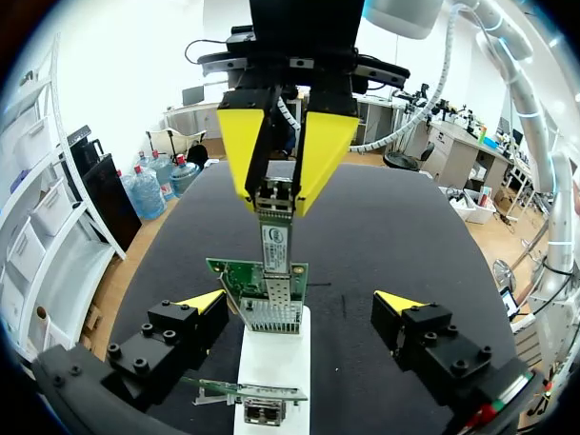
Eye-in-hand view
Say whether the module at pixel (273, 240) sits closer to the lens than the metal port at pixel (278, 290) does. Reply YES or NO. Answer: YES
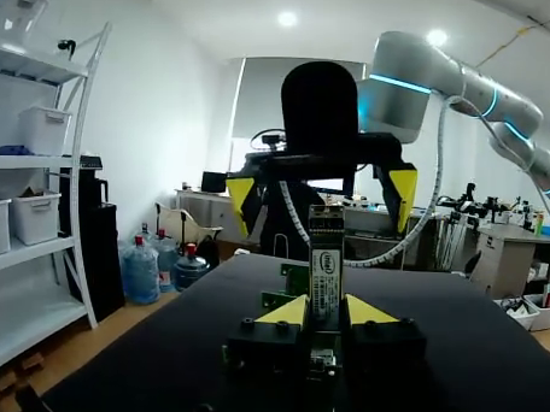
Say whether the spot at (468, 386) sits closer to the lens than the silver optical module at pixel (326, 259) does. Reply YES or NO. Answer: NO
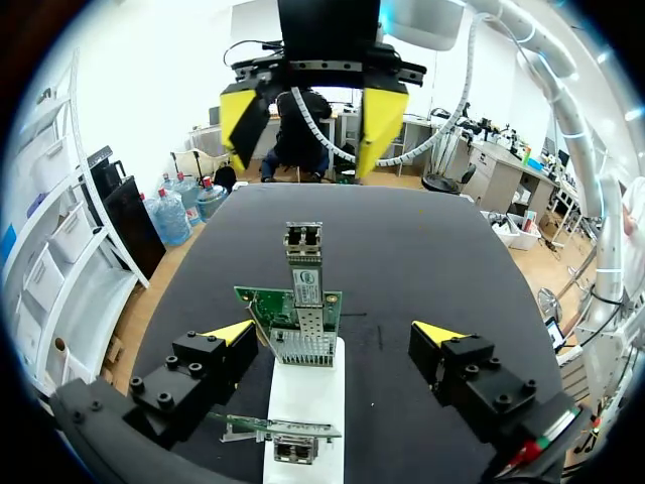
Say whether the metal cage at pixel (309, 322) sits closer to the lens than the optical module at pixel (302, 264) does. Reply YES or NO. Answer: NO
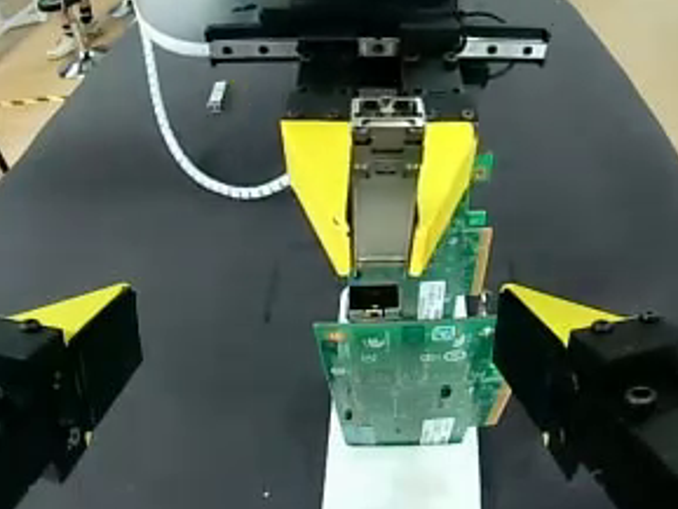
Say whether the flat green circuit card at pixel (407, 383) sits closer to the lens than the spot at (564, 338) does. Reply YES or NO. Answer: NO
